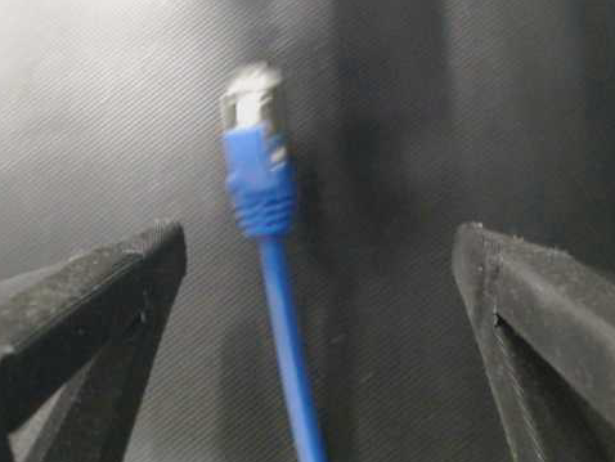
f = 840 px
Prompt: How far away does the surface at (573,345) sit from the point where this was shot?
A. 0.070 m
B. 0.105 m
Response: B.

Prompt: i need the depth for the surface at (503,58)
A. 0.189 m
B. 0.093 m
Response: A.

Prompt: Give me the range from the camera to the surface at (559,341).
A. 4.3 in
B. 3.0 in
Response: A.

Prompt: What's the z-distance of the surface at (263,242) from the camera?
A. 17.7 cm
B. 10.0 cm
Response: A.

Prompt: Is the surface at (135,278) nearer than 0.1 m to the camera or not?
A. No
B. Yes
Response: A.

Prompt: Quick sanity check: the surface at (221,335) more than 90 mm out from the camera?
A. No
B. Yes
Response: B.

